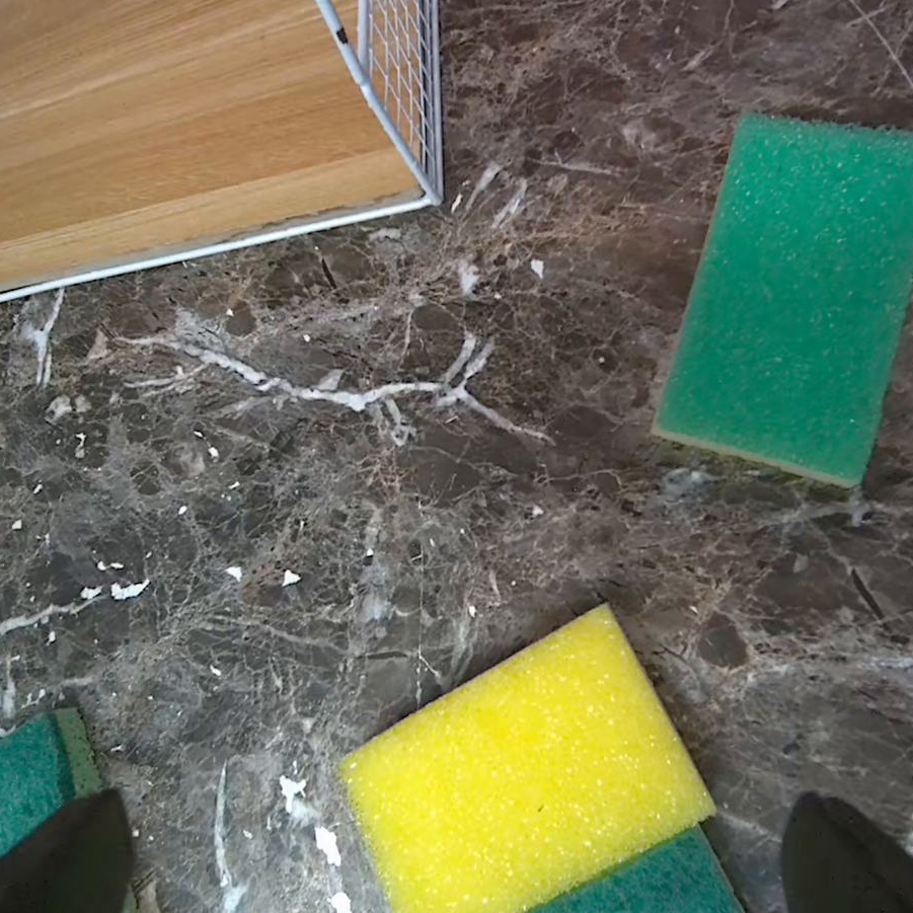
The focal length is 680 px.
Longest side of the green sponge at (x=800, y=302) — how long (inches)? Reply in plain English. The true length of the green sponge at (x=800, y=302), not its pixel size, is 4.6 inches.
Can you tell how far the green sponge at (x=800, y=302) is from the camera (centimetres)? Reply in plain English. The green sponge at (x=800, y=302) has a depth from the camera of 23.6 centimetres.
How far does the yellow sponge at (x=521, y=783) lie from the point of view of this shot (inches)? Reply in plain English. The camera sees the yellow sponge at (x=521, y=783) at a depth of 9.1 inches.
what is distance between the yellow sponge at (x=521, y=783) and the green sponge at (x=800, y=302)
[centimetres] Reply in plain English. The straight-line distance between the yellow sponge at (x=521, y=783) and the green sponge at (x=800, y=302) is 18.2 centimetres.
